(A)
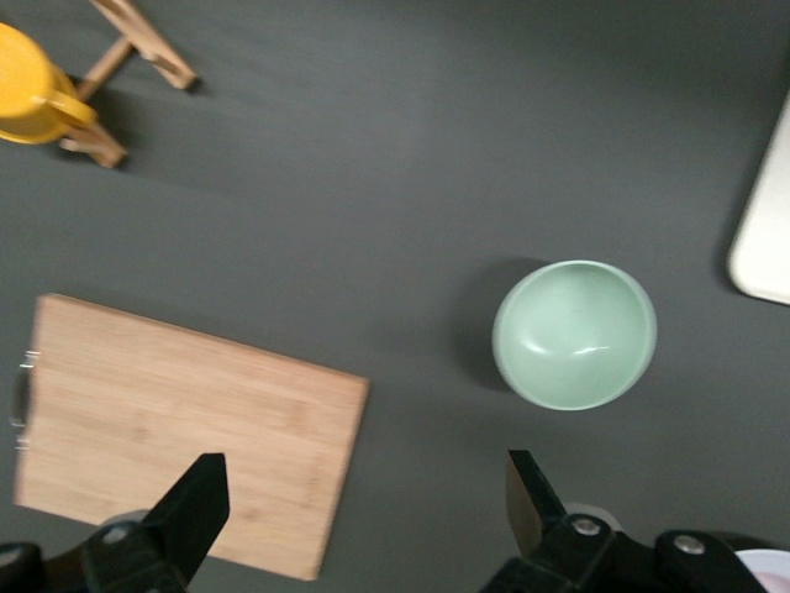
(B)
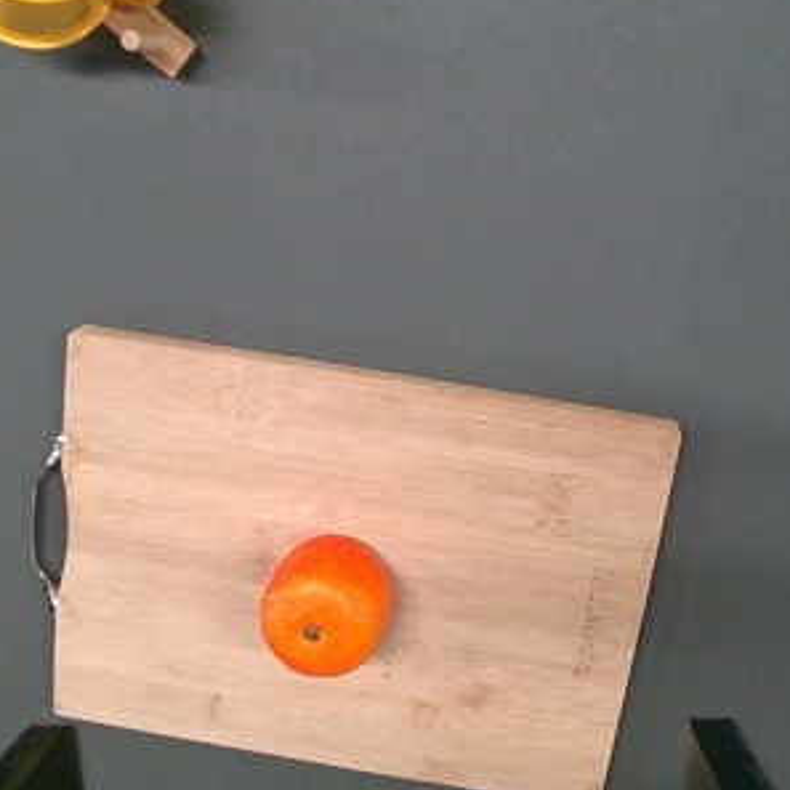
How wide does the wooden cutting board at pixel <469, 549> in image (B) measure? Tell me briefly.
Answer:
Approximately 33cm.
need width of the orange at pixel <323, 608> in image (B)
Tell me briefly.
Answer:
Looks like 6cm.
